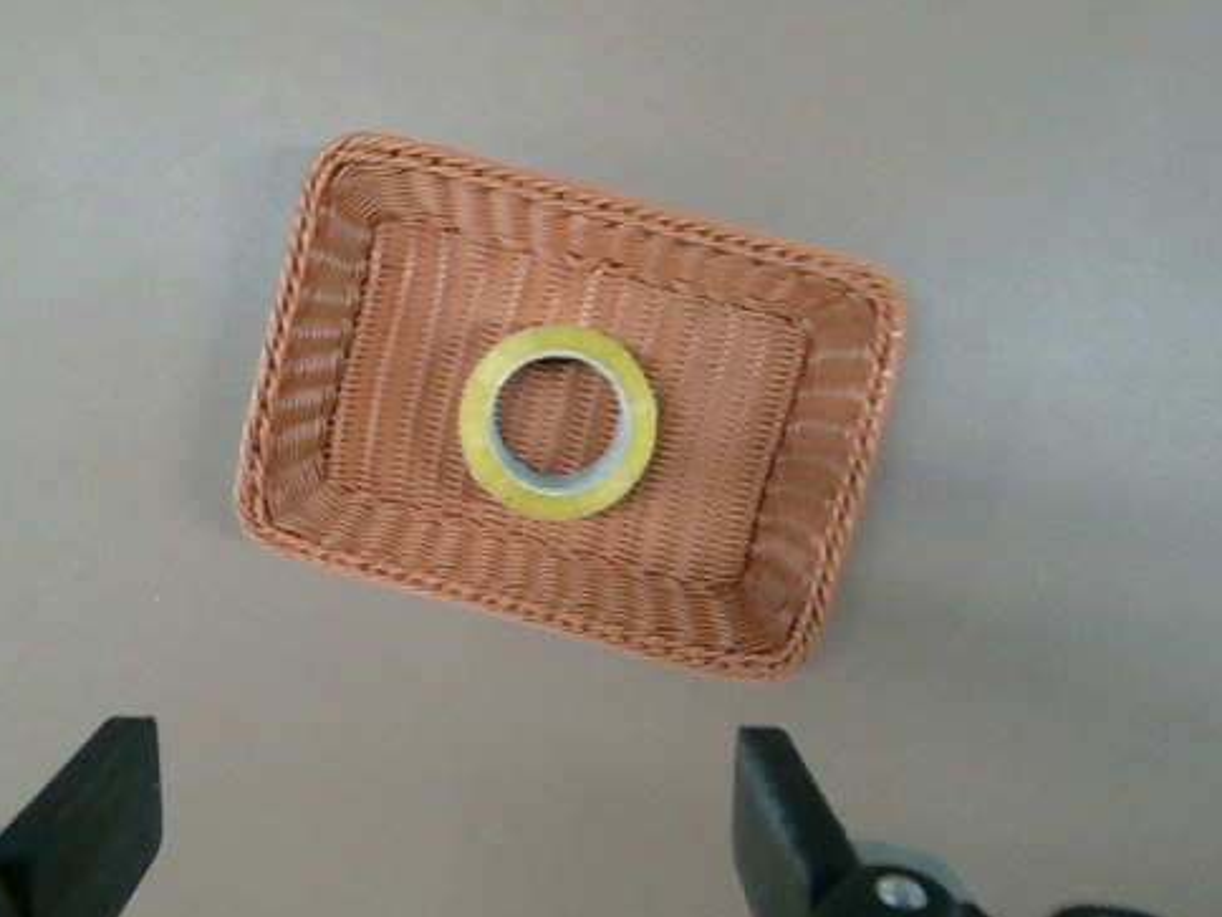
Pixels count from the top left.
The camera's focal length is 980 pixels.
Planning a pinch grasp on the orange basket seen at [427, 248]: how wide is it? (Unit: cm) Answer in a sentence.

The orange basket seen at [427, 248] is approximately 24.5 cm in width.

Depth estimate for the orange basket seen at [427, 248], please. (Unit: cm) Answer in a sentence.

From where the picture was taken, the orange basket seen at [427, 248] is about 60.6 cm away.

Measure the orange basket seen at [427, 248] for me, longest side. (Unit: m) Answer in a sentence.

The estimated length of the orange basket seen at [427, 248] is 0.345 m.

